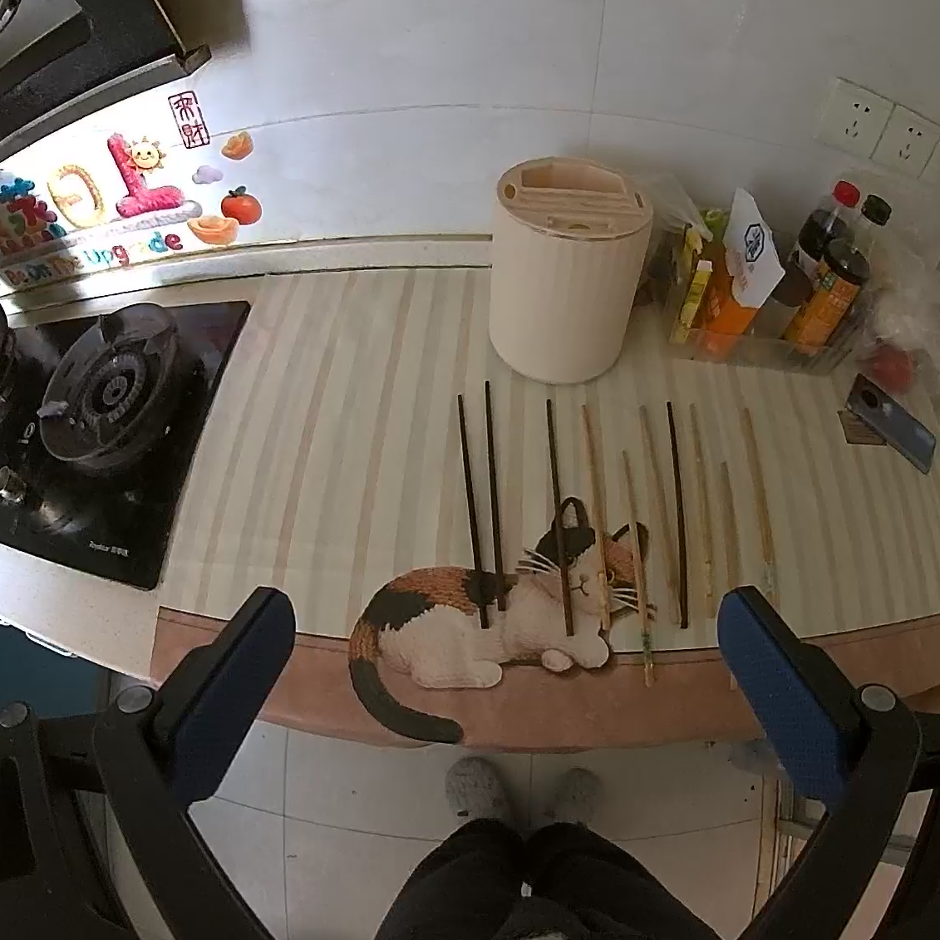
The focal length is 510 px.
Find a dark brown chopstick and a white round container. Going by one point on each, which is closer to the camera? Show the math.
Dark brown chopstick: at (480, 583), depth: about 50.0 cm
White round container: at (573, 223), depth: about 44.4 cm
Depths: 44.4 < 50.0
Answer: white round container
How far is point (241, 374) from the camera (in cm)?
62.3
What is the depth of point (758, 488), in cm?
54.5
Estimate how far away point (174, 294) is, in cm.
70.8
